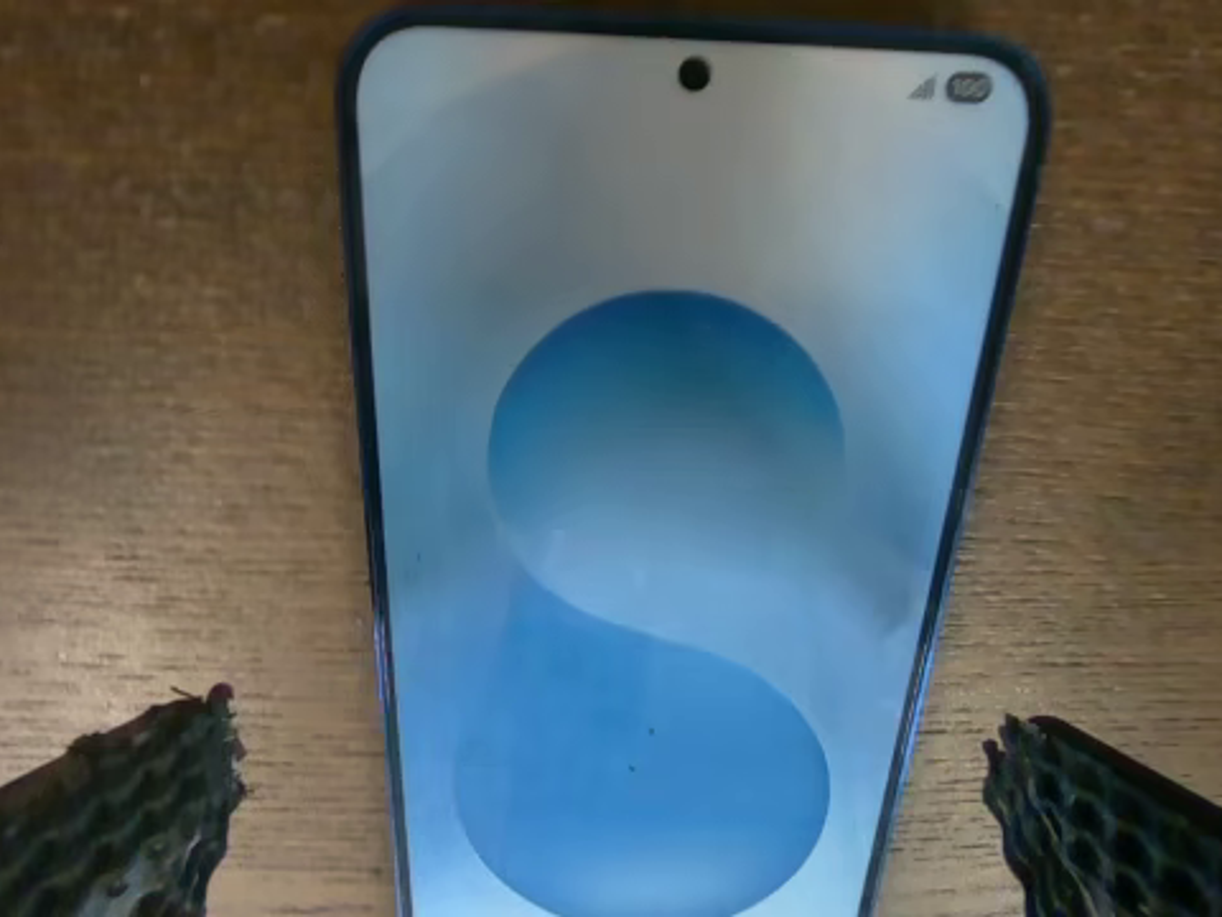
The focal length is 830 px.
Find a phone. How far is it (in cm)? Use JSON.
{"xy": [688, 217], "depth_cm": 9.5}
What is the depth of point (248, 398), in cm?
11.1
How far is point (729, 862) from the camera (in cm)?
12.8
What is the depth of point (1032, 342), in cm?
10.7
